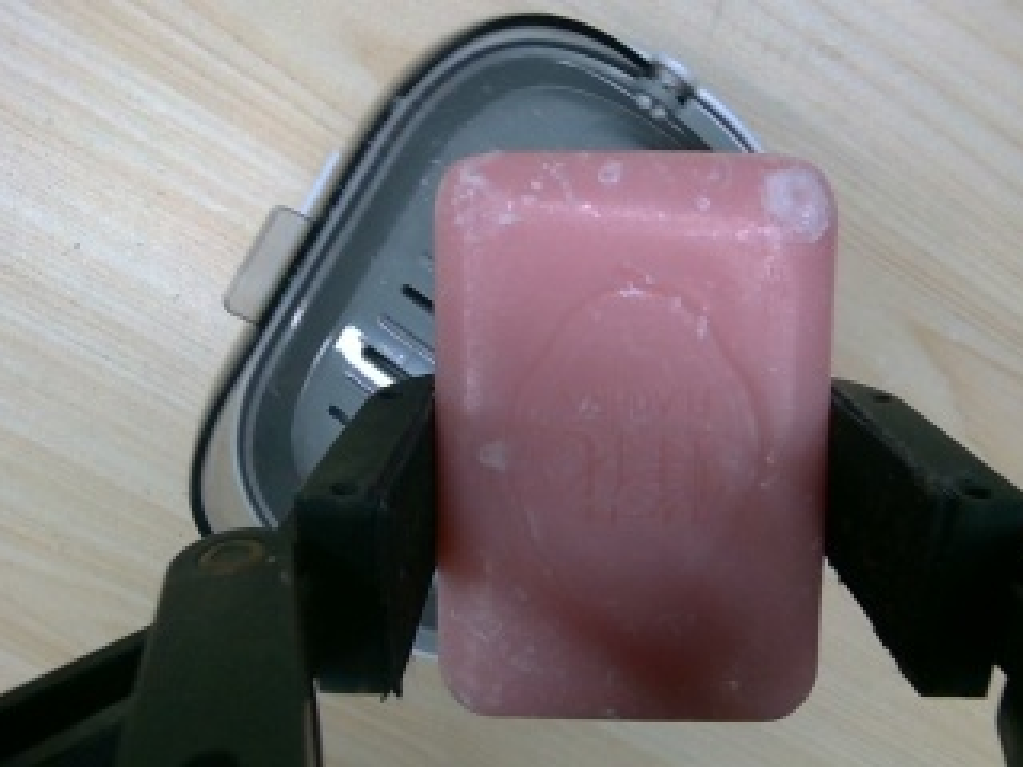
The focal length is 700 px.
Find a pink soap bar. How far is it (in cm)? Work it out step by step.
Location: (637, 263)
Edges: (634, 154), (634, 717)
Apparent size = 717 - 154 = 563 px
Actual size ~ 6.9 cm
Distance = focal length * actual size / apparent size = 700 * 6.9 / 563 = 8.6 cm
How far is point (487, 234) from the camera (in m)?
0.079
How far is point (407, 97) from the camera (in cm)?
14.4
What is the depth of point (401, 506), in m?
0.074
